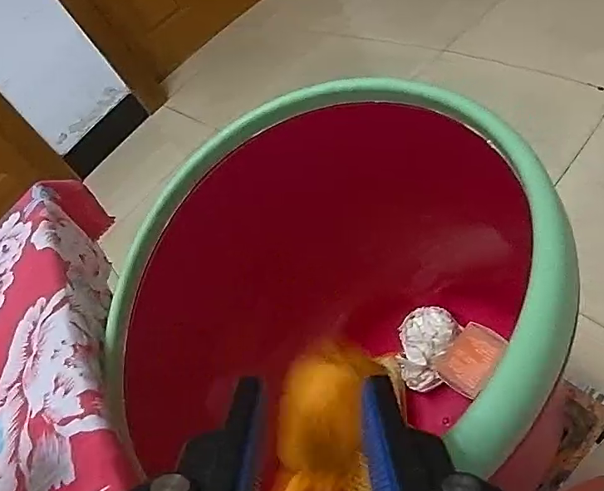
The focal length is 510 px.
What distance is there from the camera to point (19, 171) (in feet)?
5.944

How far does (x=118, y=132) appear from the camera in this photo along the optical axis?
1.820 metres

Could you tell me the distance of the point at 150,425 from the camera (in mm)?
256

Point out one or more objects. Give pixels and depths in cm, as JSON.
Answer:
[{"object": "green-rimmed red bin", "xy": [554, 267], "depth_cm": 15.0}]

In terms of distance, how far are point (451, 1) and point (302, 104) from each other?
4.546ft

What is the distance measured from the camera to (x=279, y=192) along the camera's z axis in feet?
1.066

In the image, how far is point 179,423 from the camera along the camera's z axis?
0.931ft

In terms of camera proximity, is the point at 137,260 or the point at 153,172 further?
the point at 153,172

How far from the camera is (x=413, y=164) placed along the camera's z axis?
28.5cm

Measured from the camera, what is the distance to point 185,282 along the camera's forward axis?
1.042 ft

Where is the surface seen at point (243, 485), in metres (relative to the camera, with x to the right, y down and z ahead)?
(-0.010, 0.040, 0.078)

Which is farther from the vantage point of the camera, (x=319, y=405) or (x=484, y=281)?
(x=484, y=281)

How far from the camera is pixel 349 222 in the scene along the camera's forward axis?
0.344 meters

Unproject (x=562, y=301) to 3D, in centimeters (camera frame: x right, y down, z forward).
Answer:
(8.3, 1.7, 14.6)

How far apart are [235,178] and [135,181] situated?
4.472ft

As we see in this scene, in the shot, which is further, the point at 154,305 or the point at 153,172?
the point at 153,172

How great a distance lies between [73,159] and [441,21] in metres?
1.361

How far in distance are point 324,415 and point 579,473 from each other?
23.25 inches
